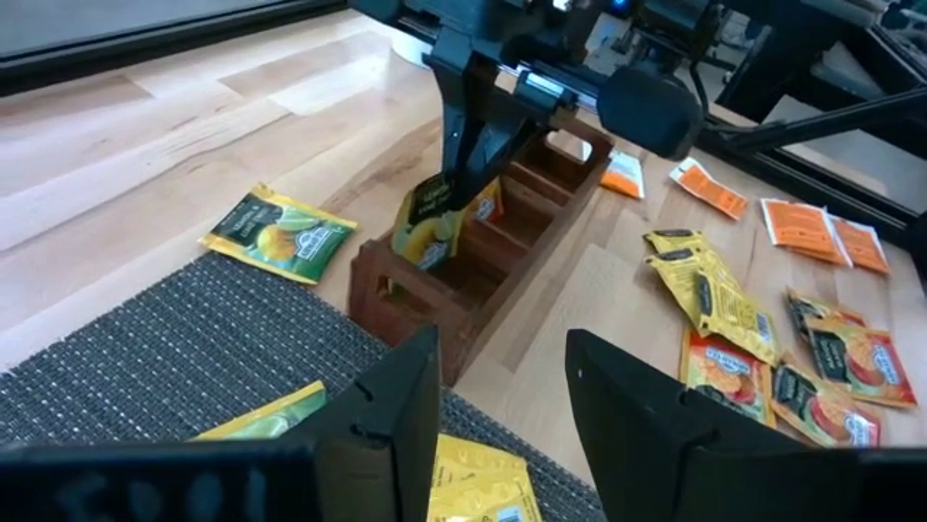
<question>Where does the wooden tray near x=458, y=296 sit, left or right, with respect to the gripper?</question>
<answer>left</answer>
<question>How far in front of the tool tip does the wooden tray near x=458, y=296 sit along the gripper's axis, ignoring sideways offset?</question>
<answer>4.6 in</answer>
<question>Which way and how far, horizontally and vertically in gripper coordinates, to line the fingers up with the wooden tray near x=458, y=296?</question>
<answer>left: 0.6 in, down: 1.5 in</answer>
